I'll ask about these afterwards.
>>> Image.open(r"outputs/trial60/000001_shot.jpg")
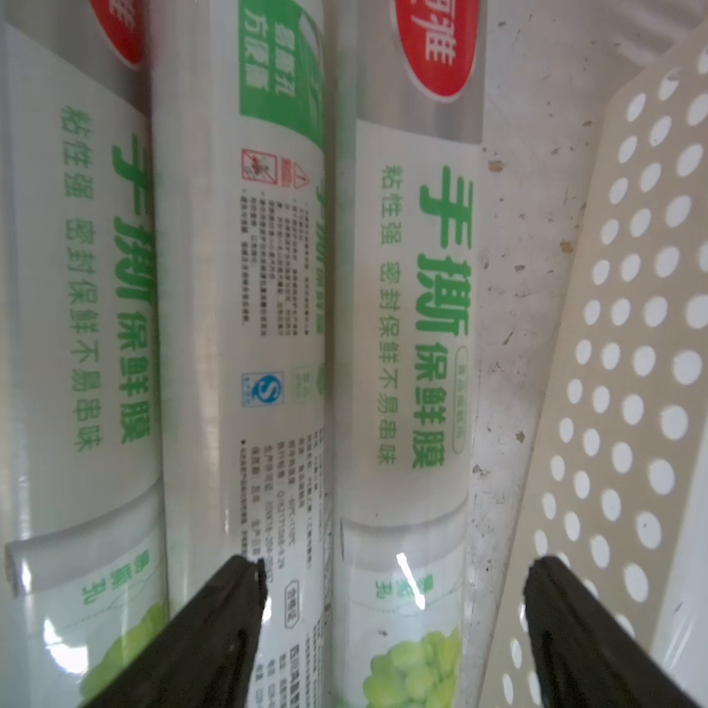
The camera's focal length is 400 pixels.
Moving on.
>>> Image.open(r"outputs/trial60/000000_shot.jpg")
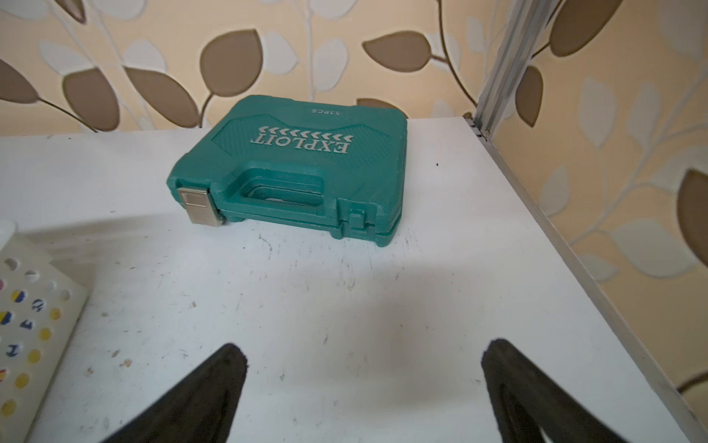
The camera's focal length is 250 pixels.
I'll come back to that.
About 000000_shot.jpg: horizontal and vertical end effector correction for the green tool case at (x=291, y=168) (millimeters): 72 left / 14 up
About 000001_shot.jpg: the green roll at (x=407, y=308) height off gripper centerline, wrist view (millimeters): 47 up
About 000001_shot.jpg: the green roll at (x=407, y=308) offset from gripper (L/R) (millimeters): 3 right
